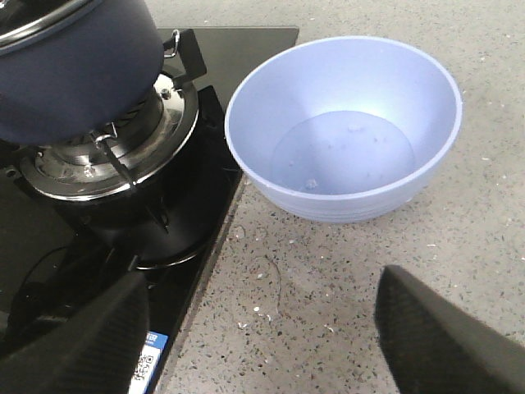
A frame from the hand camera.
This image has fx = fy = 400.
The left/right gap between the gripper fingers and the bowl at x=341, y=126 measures 6.6 cm right.
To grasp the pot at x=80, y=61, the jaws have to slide left.
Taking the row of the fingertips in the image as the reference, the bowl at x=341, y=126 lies above it.
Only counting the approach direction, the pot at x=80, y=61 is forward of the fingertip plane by 17.6 cm.
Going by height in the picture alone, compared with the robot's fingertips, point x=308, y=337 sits lower.
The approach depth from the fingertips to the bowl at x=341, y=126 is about 23.0 cm.
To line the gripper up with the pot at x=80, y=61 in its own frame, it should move 11.7 cm left and 5.6 cm up.
